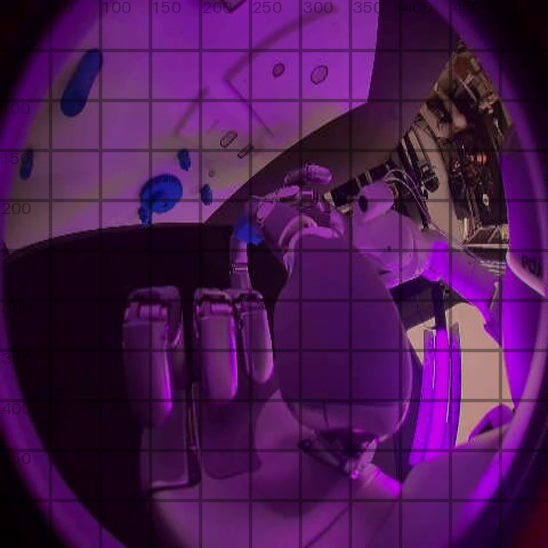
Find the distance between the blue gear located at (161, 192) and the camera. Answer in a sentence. The depth of the blue gear located at (161, 192) is 0.166 m.
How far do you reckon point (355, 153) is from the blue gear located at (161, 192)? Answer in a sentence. Point (355, 153) and the blue gear located at (161, 192) sit about 0.472 m from each other.
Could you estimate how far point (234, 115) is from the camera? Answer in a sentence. The camera sees point (234, 115) at a depth of 0.132 m.
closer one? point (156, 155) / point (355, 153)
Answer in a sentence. Out of point (156, 155) and point (355, 153), closest to the camera is point (156, 155).
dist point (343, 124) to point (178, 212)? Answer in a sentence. The segment joining point (343, 124) and point (178, 212) has a length of 0.336 m.
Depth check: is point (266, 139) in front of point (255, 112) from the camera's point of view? no
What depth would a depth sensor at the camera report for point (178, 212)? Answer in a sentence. Point (178, 212) sits 0.256 m from the camera.
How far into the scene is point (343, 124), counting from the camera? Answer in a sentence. In camera coordinates, point (343, 124) has a depth of 0.214 m.
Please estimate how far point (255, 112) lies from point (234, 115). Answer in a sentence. Point (234, 115) lies at a distance from point (255, 112) of about 0.023 m.
